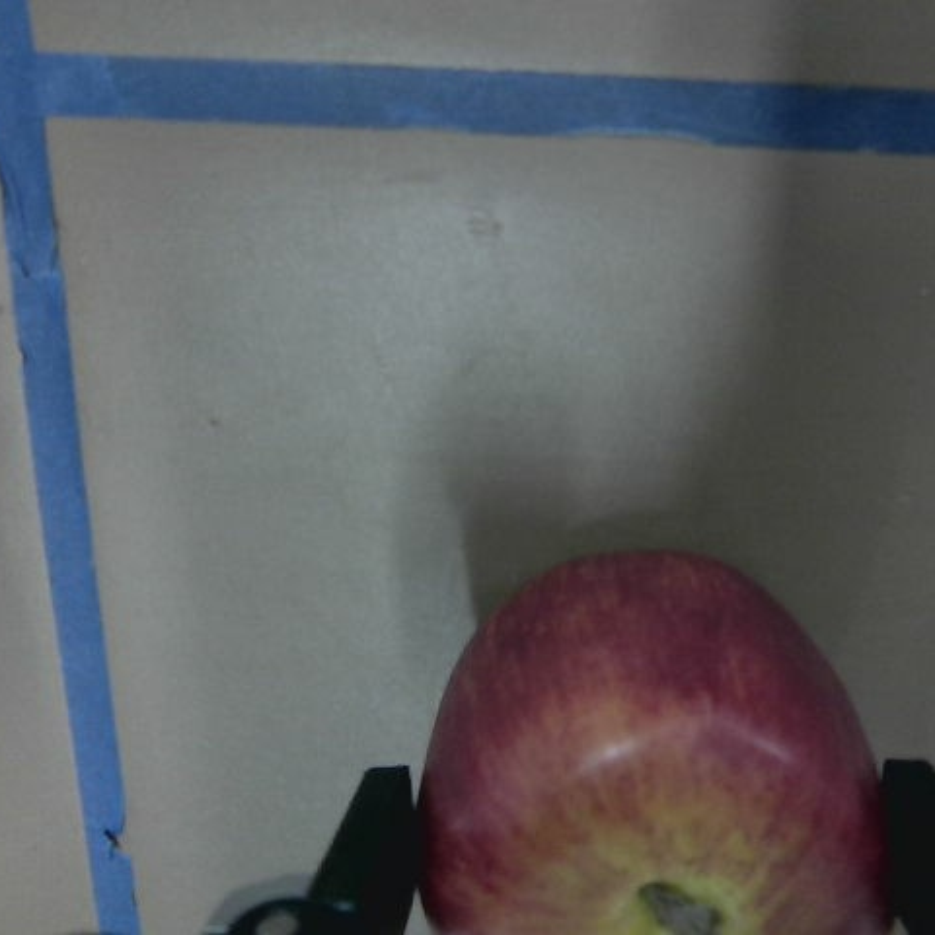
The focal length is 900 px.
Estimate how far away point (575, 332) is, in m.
0.171
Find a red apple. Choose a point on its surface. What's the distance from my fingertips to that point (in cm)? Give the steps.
Where the fingertips would meet: at (642, 795), depth ~ 16.0 cm
Red apple: at (651, 764), depth ~ 13.1 cm
Ahead = object depth - fingertip depth = 13.1 - 16.0 = -2.9 cm
Right of the fingertips ~ -0.1 cm
Down from the fingertips ~ -1.5 cm
Total distance = sqrt(ahead**2 + right**2 + down**2) = sqrt((-2.9)**2 + (-0.1)**2 + (-1.5)**2) = 3.3 cm
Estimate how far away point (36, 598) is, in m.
0.195
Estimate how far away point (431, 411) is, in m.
0.177
